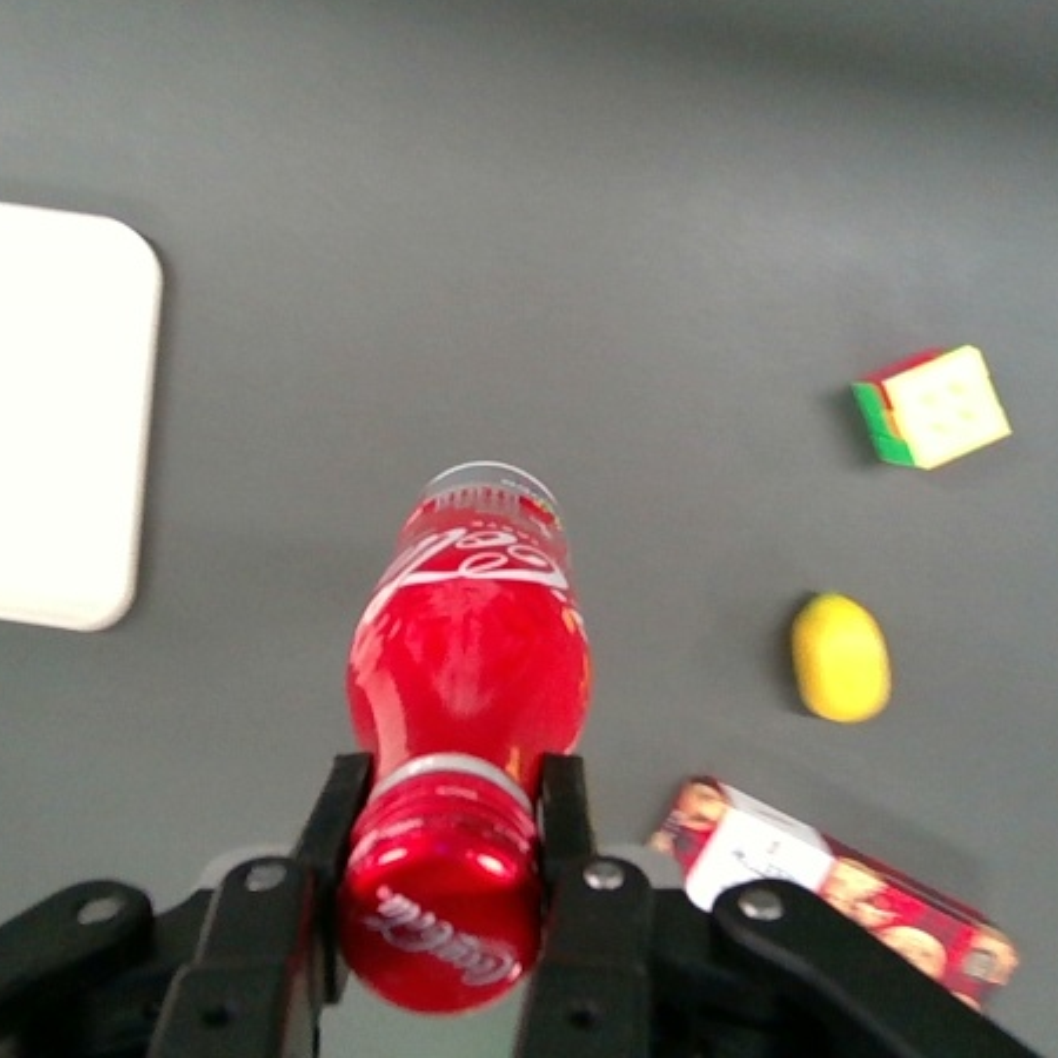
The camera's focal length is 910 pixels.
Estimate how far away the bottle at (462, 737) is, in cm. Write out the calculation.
Actual span ≈ 4.0 cm
Opposite edges: (356, 734), (575, 741)
Apparent span = sqrt((575 - 356)^2 + (741 - 734)^2) = 219 px
Distance = focal length * actual span / apparent span = 910 * 4.0 / 219 = 16.6 cm
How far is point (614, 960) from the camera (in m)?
0.089
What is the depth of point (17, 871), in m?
0.630
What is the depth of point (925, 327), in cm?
58.3
